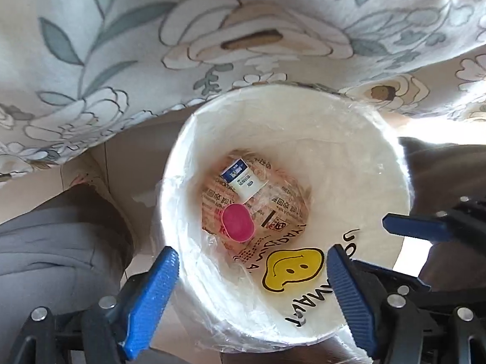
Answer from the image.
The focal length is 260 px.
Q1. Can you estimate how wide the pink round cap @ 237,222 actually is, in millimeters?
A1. My estimate is 54 millimeters.

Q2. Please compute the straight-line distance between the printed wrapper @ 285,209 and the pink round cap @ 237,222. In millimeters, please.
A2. Just about 91 millimeters.

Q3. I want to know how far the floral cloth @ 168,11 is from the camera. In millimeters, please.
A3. Approximately 67 millimeters.

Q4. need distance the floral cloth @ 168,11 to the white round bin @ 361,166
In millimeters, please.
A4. It comes to 272 millimeters.

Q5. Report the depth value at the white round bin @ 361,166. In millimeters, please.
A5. 288 millimeters, roughly.

